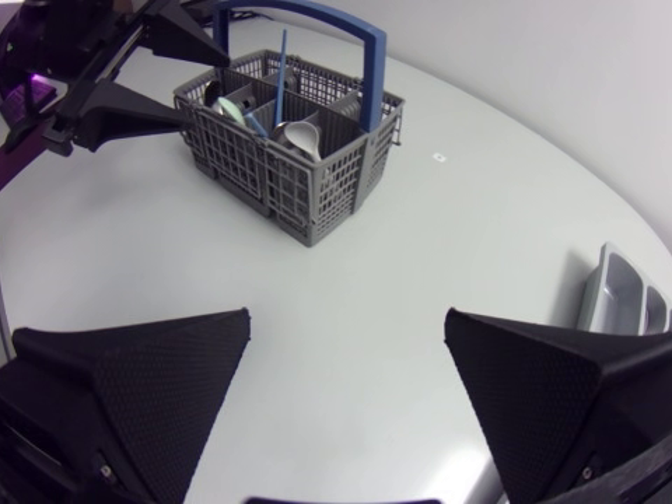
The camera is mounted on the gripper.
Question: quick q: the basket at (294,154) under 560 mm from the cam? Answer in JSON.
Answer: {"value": true}

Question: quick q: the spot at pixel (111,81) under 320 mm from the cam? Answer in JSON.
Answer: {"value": true}

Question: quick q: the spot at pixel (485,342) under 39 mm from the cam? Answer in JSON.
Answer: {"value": false}

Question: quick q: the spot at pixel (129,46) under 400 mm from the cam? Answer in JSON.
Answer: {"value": true}

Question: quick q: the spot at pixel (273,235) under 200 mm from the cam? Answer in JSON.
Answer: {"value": false}

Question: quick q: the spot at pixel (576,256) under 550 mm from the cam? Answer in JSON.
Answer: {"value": true}

